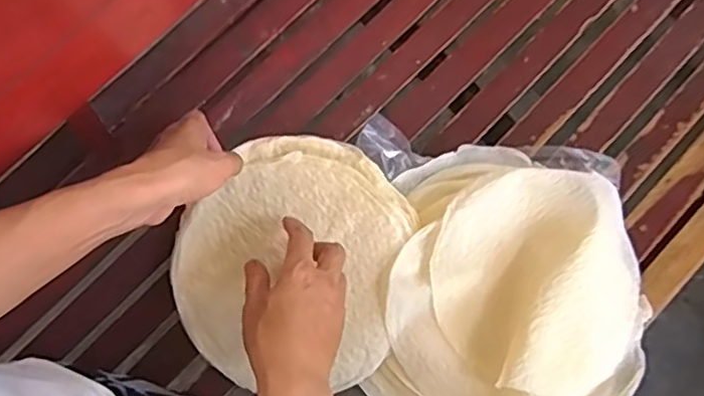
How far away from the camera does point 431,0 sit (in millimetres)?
643

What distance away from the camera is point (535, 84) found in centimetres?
63.4

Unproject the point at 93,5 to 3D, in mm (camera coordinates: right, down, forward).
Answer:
(-157, -116, 392)

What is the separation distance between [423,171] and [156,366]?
0.928 feet

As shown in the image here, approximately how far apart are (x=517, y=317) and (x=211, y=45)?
0.35m

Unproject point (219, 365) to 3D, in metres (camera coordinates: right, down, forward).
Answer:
(-0.111, 0.138, 0.542)

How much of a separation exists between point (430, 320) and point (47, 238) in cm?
30.1

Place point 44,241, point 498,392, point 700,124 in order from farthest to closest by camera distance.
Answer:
point 700,124 > point 498,392 > point 44,241

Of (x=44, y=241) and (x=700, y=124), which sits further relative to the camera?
(x=700, y=124)

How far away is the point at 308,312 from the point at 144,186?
0.14 m

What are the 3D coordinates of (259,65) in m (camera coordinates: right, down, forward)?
(-0.086, -0.120, 0.605)

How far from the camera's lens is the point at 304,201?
569 mm

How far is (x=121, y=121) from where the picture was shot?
1.916 feet

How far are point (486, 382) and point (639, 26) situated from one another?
365 millimetres

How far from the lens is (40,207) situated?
39.2 centimetres

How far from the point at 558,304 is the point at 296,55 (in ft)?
1.01

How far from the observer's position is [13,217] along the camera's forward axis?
1.259 ft

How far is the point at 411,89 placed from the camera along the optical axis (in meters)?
0.63

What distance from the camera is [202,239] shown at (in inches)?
21.73

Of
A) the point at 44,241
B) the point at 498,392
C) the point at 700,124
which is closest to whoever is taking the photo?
the point at 44,241

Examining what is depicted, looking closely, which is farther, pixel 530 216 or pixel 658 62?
pixel 658 62

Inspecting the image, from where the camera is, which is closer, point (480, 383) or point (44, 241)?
point (44, 241)

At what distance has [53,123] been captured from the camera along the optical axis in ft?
1.42
